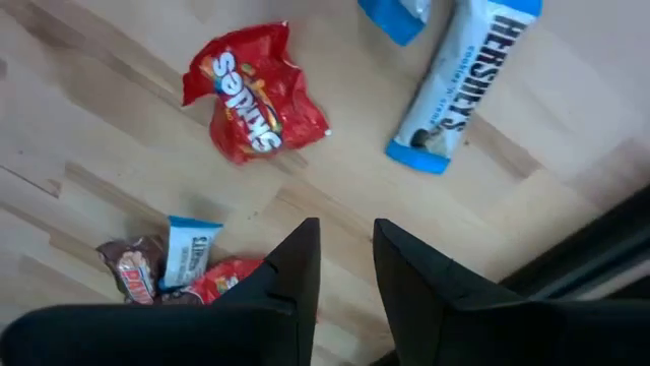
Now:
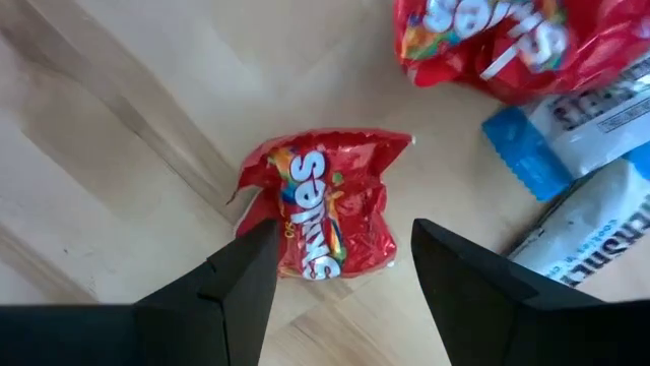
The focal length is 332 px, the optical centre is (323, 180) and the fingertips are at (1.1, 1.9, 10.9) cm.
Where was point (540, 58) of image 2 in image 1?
out of view
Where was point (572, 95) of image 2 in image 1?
out of view
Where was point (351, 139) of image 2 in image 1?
[248, 36]
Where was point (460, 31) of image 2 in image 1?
out of view
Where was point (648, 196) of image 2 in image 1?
[495, 17]
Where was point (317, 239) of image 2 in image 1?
[259, 120]
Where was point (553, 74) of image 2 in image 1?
out of view
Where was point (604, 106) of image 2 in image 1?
out of view
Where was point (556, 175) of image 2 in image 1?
[406, 19]
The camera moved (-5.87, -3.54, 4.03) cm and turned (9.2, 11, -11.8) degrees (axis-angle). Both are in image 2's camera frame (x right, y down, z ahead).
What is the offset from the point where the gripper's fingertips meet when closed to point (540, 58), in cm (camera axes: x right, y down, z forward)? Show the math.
Same point in image 1: out of view, so can't triangulate
Estimated depth ≈ 9.7 cm
Right of the camera ≈ 6.5 cm
Down from the camera ≈ -3.6 cm
From the fingertips = (right, down, depth) - fingertips = (6.5, -3.6, 9.7) - (1.1, 1.9, 10.9) = (5.4, -5.5, -1.2) cm
Would closing now pinch that exact spot? no
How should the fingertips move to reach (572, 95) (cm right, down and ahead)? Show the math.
Same point in image 1: out of view, so can't triangulate
Estimated depth ≈ 10.2 cm
Right of the camera ≈ 7.8 cm
Down from the camera ≈ -2.7 cm
From the fingertips = (right, down, depth) - fingertips = (7.8, -2.7, 10.2) - (1.1, 1.9, 10.9) = (6.7, -4.6, -0.7) cm
Would closing now pinch that exact spot? no
